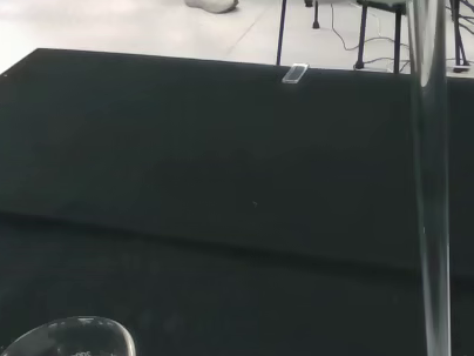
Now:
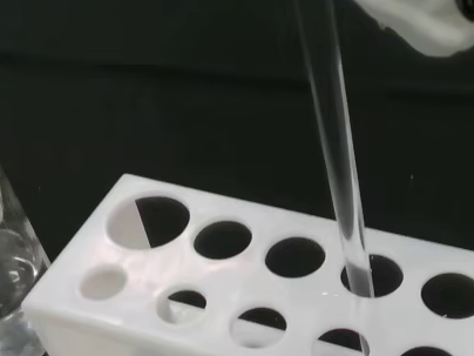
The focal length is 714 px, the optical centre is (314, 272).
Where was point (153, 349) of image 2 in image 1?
out of view
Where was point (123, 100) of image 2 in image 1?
[212, 276]
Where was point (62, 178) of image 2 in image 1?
[160, 346]
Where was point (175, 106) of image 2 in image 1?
[256, 283]
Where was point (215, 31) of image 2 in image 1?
[290, 215]
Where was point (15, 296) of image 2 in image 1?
out of view
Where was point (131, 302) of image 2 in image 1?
out of view
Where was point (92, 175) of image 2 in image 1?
[185, 345]
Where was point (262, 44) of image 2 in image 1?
[330, 228]
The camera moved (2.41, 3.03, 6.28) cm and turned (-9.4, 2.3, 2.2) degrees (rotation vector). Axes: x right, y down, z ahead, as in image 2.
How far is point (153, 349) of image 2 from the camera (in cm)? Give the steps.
In image 1: out of view, so can't triangulate
Estimated depth: about 23.7 cm
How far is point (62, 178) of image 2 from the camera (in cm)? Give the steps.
In image 1: (160, 346)
Lens distortion: small
Without the rotation = (160, 346) rotated by (9.4, -2.3, -2.2) degrees = (131, 235)
Parallax in x = 131 - 62 = 69 px
Pixels from centre = 131 - 314 = -183 px
Depth = (focal length * move right - pixels from centre * move ahead) / parallax = (714 * 2.41 - (-183) * 6.28) / 69 = (1720.74 - (-1149.24)) / 69 = 2869.98 / 69 = 41.6 cm
